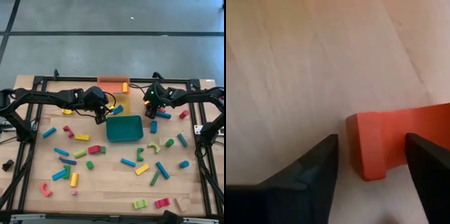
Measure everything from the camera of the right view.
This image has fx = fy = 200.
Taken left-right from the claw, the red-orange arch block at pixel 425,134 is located twenty-eight millimetres to the right.
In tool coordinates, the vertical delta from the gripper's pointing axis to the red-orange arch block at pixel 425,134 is eight millimetres up.
